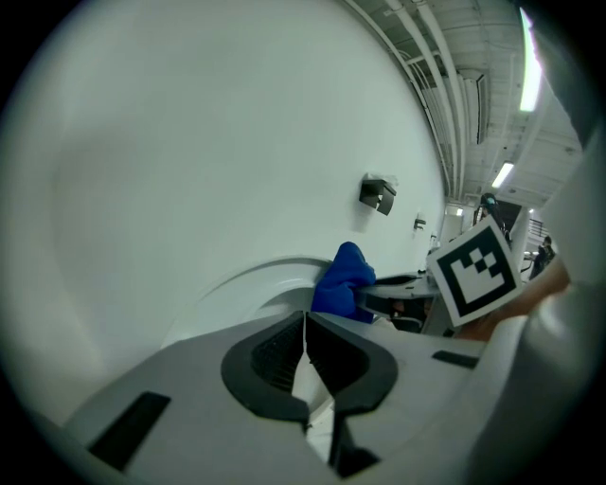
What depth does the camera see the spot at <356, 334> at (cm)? It's 6.9 cm away.
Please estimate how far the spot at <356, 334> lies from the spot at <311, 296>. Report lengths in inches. Just about 5.2 in.
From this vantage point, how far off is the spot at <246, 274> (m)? It's roughly 0.143 m from the lens.
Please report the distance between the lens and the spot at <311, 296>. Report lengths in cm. Roughly 19.7 cm.
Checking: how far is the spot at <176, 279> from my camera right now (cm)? Depth: 30.1 cm.
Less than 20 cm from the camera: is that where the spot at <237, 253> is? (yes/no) no
